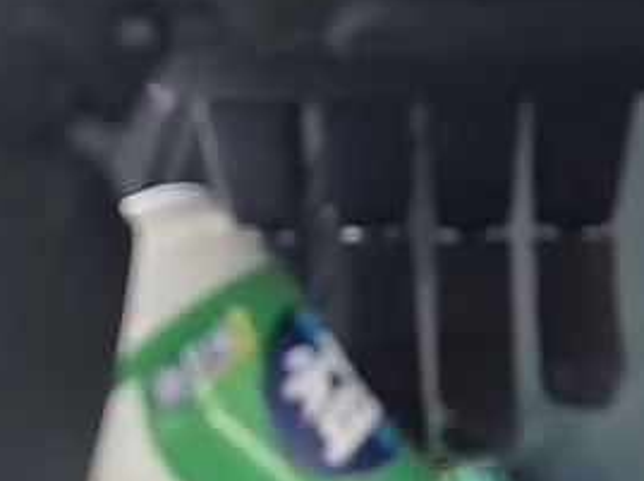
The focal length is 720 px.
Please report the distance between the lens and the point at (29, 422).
0.069 m
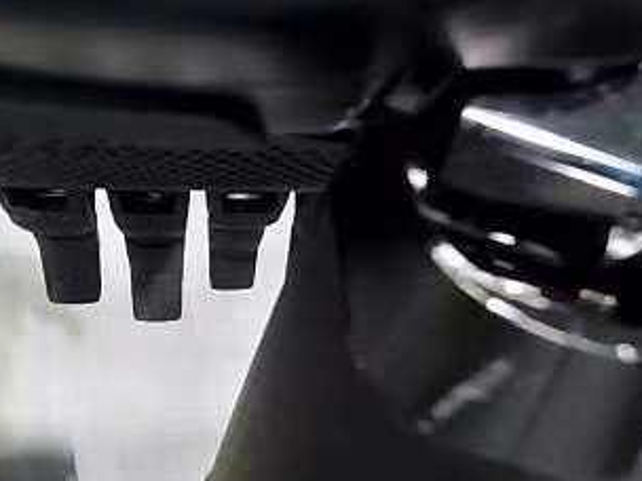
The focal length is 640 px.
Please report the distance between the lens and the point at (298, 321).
0.087 m
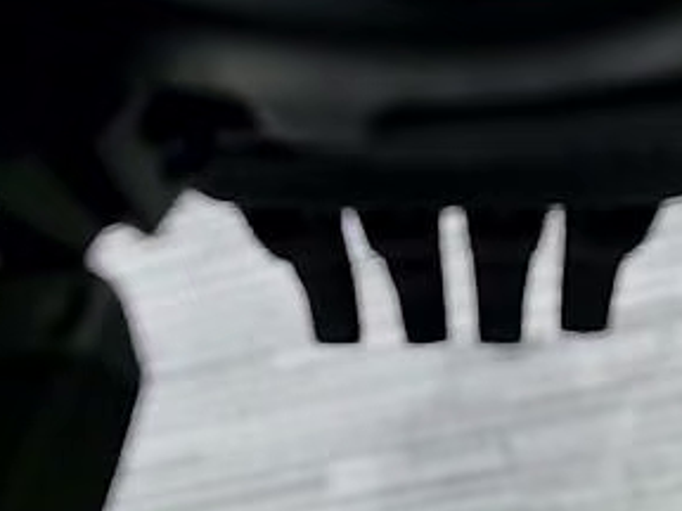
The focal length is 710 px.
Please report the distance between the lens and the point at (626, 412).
0.557 m
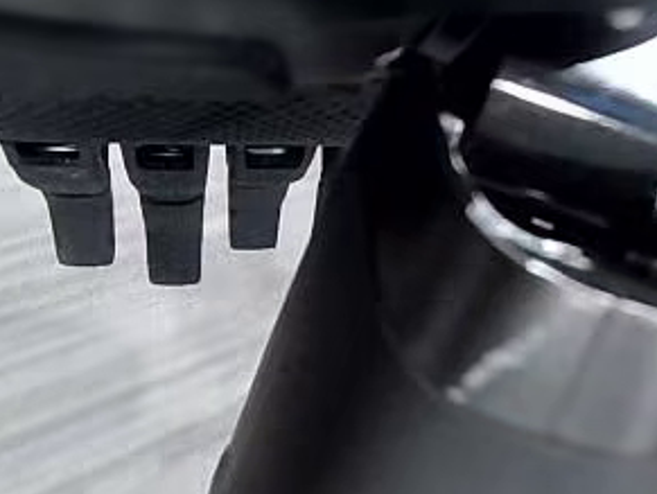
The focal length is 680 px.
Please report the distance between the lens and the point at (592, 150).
0.065 m
